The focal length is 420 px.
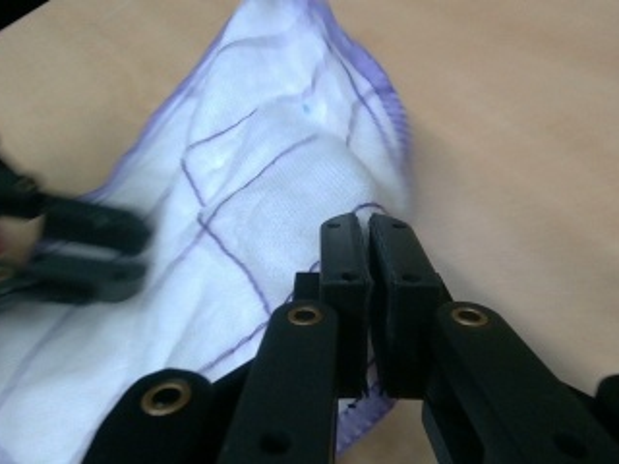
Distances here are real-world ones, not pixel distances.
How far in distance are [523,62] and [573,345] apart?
14.4cm

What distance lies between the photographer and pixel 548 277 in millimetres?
149

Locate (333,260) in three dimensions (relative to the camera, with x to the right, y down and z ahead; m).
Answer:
(0.005, 0.006, 0.084)

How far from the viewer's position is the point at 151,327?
0.556 feet

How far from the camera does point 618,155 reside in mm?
169

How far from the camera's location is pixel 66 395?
0.536ft

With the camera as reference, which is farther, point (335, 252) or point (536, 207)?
point (536, 207)

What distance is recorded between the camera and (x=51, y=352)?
6.91 inches

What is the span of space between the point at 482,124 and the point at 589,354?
4.25 inches

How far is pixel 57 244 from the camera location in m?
0.18

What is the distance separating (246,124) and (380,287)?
13.0cm

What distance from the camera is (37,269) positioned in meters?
0.15

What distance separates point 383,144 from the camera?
0.548ft

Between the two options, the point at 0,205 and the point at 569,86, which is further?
the point at 569,86

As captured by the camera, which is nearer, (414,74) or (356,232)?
(356,232)

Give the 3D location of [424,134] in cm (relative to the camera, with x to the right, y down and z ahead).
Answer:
(5.4, -4.6, 19.6)

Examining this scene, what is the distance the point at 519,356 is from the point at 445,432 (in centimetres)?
1.9

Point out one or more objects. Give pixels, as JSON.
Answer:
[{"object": "cloth", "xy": [269, 165]}]
